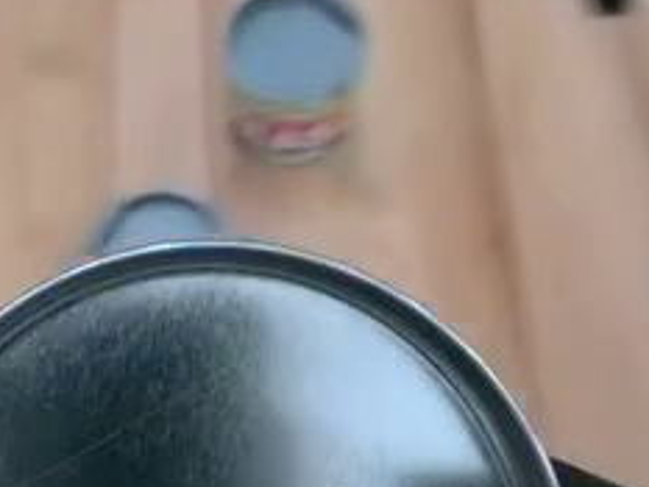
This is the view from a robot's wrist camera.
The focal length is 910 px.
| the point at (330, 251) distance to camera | 0.43 metres |
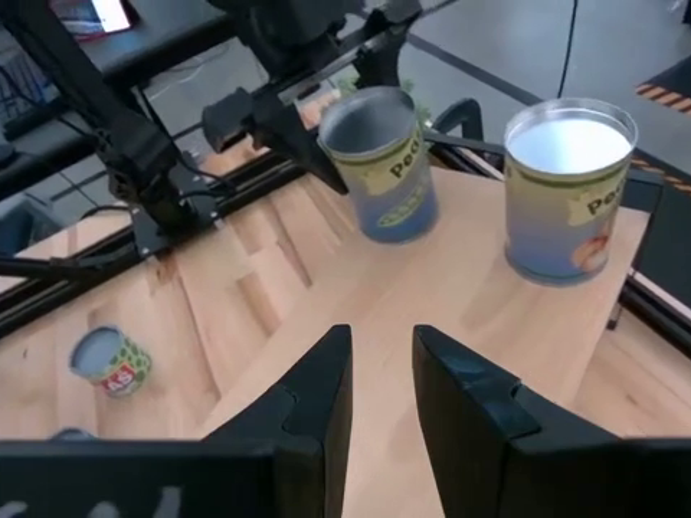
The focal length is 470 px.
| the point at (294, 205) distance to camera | 0.67 metres |
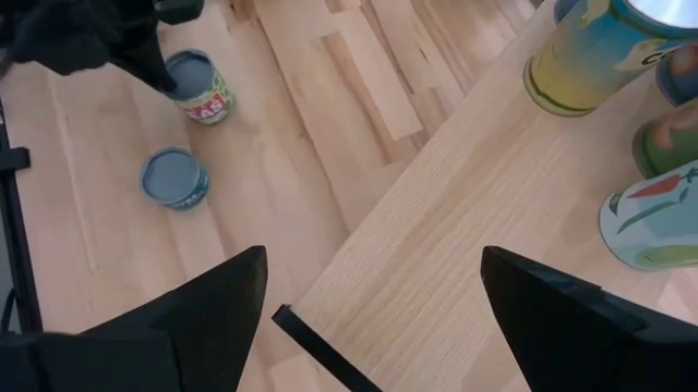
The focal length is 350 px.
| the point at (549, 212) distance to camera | 0.26 metres |
